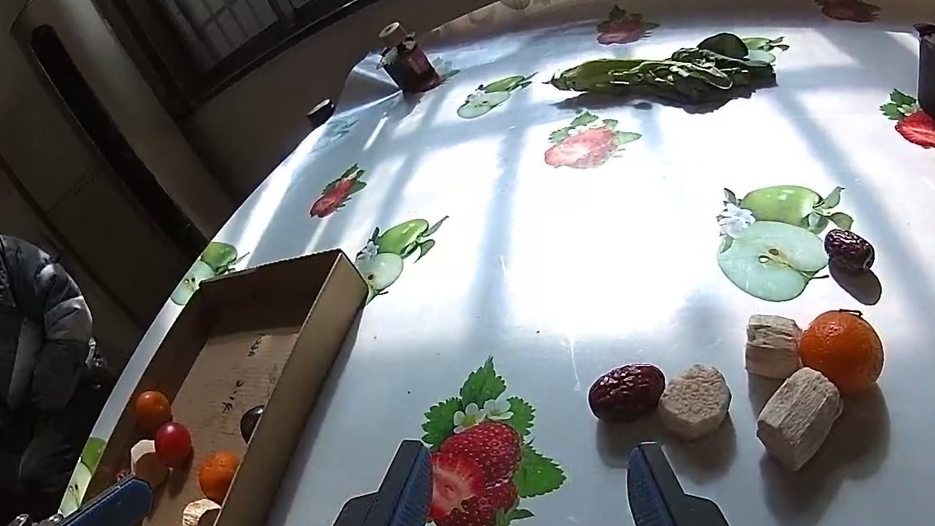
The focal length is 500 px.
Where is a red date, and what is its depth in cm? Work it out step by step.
Location: (624, 391)
Endpoints: (589, 404), (665, 382)
Span in pixels = √((665 - 589)² + (404 - 382)²) = 79 px
Real span ≈ 3.2 cm
Depth = focal length × real span / span in pixels = 500 × 3.2 / 79 = 20.3 cm
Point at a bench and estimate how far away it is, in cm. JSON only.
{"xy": [534, 265], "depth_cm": 28.8}
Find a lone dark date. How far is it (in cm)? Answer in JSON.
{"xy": [850, 250], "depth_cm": 19.5}
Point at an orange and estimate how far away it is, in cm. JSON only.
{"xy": [841, 349], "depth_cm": 15.6}
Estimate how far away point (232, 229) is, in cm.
49.3
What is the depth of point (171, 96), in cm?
151.7
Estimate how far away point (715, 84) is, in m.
0.335
